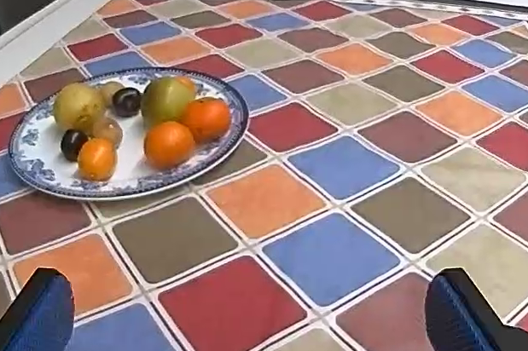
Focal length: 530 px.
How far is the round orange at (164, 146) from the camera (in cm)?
40.8
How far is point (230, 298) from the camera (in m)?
0.306
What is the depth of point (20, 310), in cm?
9.5
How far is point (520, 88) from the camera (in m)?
0.527
